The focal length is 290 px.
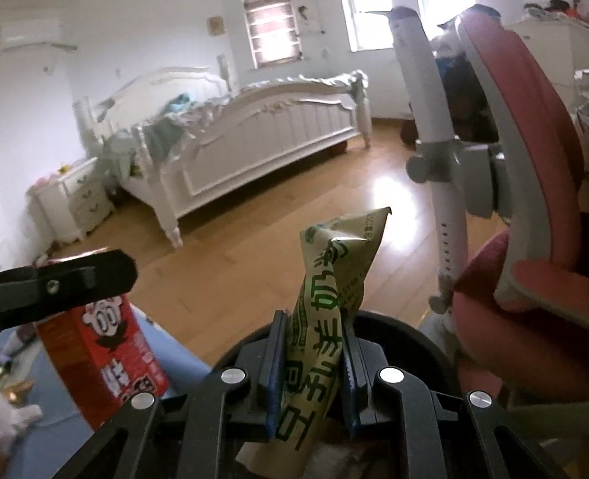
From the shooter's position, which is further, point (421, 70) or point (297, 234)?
point (297, 234)

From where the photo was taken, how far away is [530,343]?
26.3 cm

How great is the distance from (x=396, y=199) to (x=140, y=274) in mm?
1479

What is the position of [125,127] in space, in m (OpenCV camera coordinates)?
(-1.938, -1.294, 2.768)

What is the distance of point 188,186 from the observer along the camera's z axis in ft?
5.033

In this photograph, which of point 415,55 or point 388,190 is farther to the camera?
point 388,190

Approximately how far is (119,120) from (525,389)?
12.157 feet

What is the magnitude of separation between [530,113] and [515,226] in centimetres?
13.3

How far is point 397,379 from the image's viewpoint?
73 mm

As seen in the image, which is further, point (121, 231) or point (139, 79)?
point (139, 79)

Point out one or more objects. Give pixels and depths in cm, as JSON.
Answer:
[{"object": "beige snack wrapper", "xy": [328, 295], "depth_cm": 10.3}, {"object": "carton", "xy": [111, 362], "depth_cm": 10.0}]

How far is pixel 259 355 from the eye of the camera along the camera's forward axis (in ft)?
0.300

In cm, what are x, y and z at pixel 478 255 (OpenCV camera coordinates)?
(30.1, 2.3, 41.2)

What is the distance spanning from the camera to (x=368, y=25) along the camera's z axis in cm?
279.5

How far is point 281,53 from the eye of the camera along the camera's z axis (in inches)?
136.95

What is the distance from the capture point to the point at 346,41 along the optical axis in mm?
3047

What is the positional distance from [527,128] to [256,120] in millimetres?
1722

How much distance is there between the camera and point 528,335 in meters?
0.269
